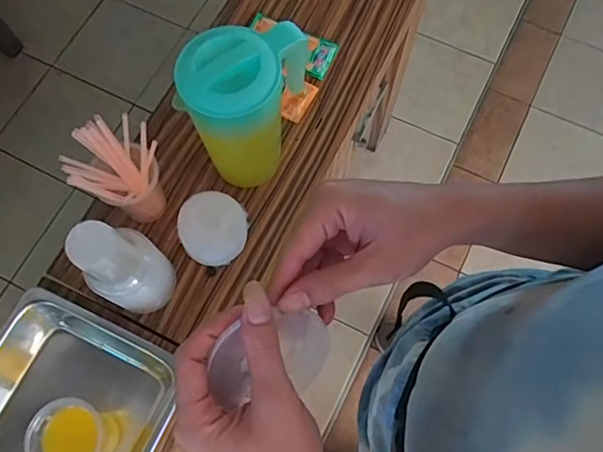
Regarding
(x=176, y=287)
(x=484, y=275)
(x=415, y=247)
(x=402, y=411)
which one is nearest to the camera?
(x=415, y=247)

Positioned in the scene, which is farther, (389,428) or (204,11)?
(204,11)

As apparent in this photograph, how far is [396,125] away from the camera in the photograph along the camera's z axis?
1.470 meters

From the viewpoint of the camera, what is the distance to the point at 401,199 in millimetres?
339

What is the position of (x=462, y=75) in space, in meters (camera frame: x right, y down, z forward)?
(0.479, -0.447, 1.576)

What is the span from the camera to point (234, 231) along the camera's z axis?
2.448ft

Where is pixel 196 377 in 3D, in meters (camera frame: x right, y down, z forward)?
(-0.063, 0.091, 0.317)

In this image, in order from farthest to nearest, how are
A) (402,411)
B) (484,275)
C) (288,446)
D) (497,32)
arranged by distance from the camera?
(497,32)
(484,275)
(402,411)
(288,446)

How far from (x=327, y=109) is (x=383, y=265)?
1.894ft

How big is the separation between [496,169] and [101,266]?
1.264m

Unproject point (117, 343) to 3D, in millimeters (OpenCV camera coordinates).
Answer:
(-250, 160, 721)

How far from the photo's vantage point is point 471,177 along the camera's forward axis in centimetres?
153.2

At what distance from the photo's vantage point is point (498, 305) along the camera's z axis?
0.414 m

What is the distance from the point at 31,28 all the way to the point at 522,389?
68.22 inches

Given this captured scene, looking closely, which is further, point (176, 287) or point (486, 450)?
point (176, 287)

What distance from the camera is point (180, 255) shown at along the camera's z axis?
78.0 centimetres

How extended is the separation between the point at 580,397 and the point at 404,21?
80.0 centimetres

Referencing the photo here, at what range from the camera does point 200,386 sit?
1.035 ft

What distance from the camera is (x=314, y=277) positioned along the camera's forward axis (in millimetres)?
334

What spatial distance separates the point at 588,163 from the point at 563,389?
158.0 centimetres

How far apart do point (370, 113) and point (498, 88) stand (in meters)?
0.780

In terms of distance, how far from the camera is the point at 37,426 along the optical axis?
60.6 cm
